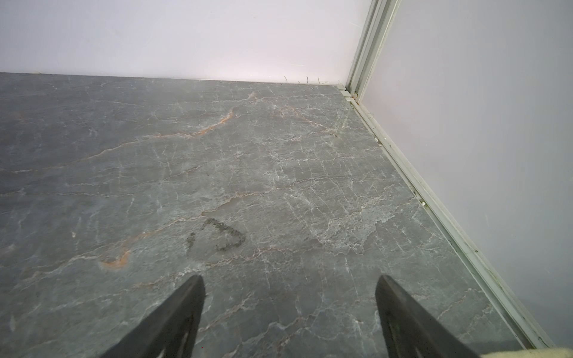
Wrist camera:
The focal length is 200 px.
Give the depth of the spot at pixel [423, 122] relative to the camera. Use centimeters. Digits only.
32.5
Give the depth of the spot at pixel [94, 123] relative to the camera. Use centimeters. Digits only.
25.6
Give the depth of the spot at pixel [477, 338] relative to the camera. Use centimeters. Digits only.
15.8
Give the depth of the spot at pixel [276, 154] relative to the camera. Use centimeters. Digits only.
26.5
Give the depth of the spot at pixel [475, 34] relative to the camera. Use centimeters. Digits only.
25.1
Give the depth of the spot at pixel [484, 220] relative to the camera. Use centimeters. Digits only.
25.3
